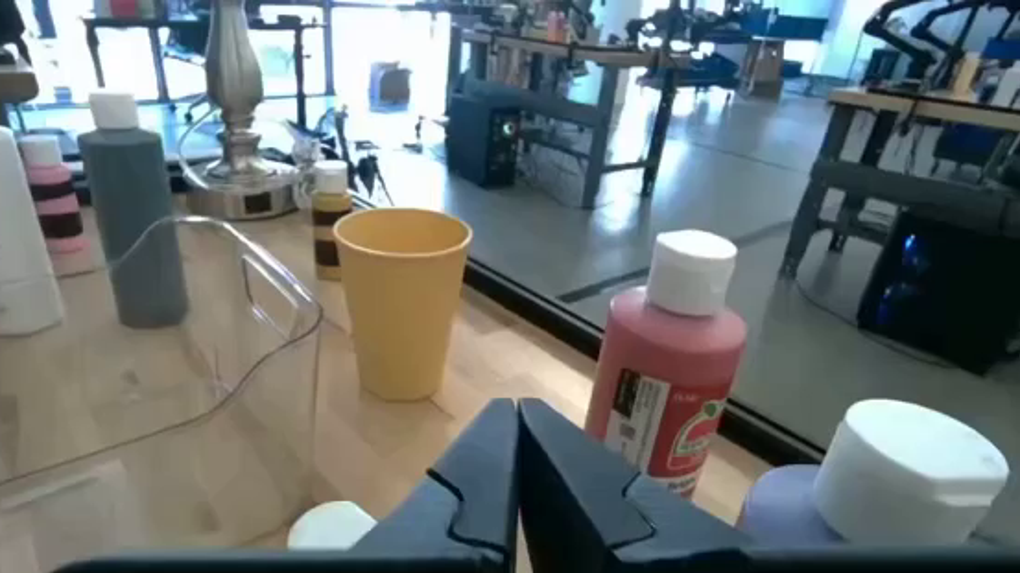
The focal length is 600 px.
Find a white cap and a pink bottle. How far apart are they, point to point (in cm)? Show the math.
White cap: at (692, 264), depth ≈ 19.7 cm
Pink bottle: at (672, 347), depth ≈ 20.3 cm
Gap across the image ≈ 2.8 cm
Depth gap = 20.3 - 19.7 = 0.6 cm
Total distance = sqrt(gap across the image^2 + depth gap^2) = sqrt(2.8^2 + 0.6^2) = 2.9 cm
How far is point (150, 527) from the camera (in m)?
0.257
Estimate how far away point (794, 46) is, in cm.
470.1
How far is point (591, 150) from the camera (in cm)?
341.4
